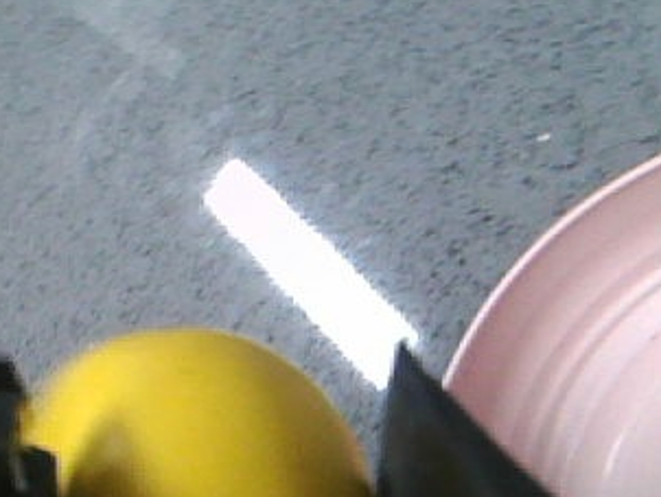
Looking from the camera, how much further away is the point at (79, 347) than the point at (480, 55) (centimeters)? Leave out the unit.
8.8
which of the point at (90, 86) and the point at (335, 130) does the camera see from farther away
point at (90, 86)
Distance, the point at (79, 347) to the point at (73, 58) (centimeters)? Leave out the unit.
19.9
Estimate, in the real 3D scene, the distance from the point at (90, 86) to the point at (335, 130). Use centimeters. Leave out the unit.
20.1
